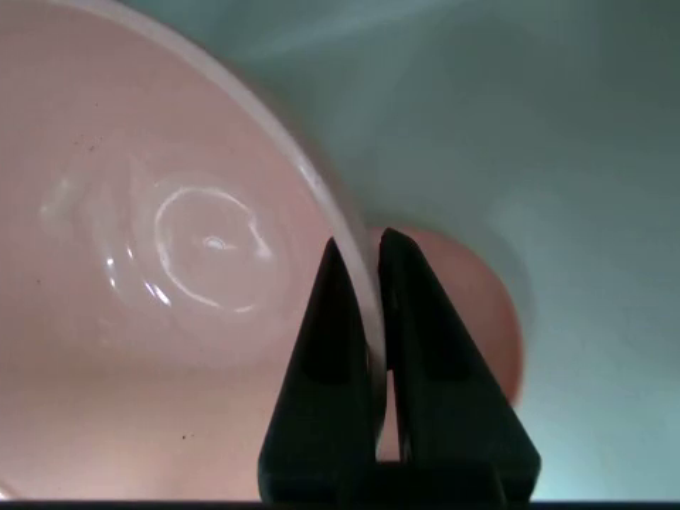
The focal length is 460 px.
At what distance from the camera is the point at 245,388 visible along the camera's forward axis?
0.515ft

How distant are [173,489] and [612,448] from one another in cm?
15.8

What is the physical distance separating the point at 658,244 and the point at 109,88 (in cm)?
22.7

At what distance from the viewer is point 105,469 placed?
0.488ft

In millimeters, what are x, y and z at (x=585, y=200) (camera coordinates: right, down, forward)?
(126, -28, 237)

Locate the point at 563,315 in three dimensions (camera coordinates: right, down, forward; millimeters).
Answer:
(100, 27, 206)

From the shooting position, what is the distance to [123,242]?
0.16 meters

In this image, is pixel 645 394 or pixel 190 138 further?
pixel 645 394

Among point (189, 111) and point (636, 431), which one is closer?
point (189, 111)

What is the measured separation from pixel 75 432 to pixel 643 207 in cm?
25.8

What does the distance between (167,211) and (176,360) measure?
5.3cm

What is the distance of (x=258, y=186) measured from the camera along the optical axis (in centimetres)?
13.9

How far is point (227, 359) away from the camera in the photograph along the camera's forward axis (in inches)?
6.34

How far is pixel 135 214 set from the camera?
0.503 ft

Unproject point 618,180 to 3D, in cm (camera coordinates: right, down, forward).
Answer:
(14.2, -3.8, 23.6)

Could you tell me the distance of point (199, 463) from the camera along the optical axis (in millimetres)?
150

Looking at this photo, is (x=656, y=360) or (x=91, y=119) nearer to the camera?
(x=91, y=119)

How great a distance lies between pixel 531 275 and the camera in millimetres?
223

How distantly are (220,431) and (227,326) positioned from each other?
0.04 metres

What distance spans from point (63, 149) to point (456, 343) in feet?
0.42

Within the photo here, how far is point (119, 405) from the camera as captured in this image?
0.16 metres
